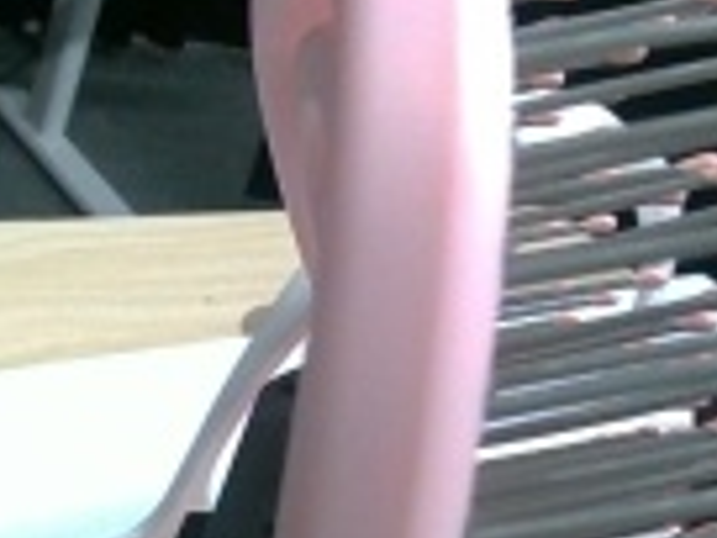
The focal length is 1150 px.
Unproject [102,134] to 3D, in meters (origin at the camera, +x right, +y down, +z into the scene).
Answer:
(-0.423, -0.220, 1.975)

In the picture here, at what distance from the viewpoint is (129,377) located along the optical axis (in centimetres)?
32.6

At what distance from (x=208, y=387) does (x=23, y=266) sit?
0.300 feet

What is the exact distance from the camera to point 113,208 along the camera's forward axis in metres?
1.742

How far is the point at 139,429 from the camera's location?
30.8 cm

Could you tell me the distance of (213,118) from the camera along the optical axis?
7.228ft

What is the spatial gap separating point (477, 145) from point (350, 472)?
17mm

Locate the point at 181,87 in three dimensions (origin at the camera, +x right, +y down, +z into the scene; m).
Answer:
(-0.334, -0.344, 2.270)

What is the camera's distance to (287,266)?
449 millimetres

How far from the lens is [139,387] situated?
32.4 centimetres

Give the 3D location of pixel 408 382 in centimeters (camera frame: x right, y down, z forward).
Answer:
(0.2, 0.5, 5.4)

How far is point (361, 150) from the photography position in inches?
2.21

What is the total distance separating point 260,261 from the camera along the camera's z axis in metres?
0.446

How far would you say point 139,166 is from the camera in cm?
193.0
